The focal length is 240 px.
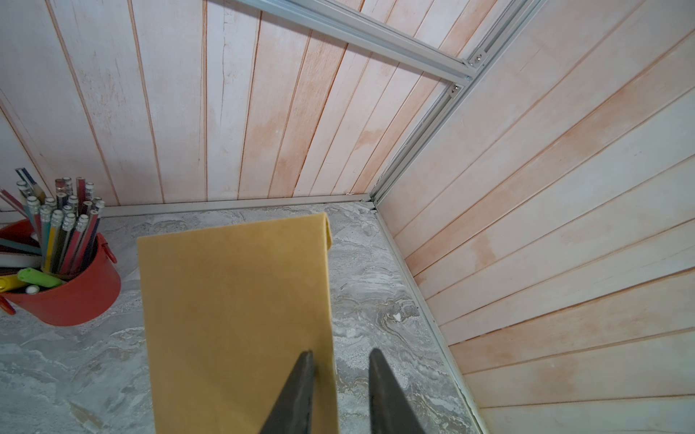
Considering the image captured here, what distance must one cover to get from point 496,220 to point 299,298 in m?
0.549

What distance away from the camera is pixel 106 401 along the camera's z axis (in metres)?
0.311

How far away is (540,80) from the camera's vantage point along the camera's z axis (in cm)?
43.5

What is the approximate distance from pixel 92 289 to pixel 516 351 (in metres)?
0.736

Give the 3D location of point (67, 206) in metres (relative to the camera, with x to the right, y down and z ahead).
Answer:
(-0.277, -0.015, 0.246)

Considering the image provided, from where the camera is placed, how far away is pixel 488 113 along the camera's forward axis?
50.9 cm

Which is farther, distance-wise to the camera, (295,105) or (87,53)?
(295,105)

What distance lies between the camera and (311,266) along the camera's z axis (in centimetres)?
9.6

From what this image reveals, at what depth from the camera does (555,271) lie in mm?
449

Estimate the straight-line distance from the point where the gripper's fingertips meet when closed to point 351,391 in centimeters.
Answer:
41.5

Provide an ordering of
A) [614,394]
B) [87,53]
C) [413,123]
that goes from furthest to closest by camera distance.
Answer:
[413,123] > [614,394] > [87,53]

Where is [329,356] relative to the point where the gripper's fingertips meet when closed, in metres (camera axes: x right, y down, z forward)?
(-0.005, -0.003, -0.003)

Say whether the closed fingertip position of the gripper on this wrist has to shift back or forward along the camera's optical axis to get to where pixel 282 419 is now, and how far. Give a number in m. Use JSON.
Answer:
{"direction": "back", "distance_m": 0.032}

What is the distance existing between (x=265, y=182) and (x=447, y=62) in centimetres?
43.3

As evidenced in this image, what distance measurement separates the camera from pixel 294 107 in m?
0.450

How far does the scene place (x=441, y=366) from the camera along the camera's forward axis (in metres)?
0.546

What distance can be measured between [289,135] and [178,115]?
0.185 meters

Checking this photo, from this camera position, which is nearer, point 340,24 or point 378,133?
point 340,24

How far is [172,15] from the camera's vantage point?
29.3 cm

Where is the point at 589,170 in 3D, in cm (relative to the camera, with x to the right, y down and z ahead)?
(40.7, -7.9, 39.9)

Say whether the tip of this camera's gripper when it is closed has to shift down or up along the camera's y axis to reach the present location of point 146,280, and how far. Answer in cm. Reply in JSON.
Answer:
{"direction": "up", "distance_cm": 2.0}

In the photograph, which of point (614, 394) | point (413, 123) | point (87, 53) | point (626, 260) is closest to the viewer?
point (87, 53)

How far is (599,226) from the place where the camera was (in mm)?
396

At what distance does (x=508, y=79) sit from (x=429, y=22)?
0.192m

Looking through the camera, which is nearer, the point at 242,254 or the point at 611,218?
the point at 242,254

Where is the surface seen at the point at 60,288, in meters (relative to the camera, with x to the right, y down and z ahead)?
(-0.303, 0.067, 0.262)

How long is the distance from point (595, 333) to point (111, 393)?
73.9 centimetres
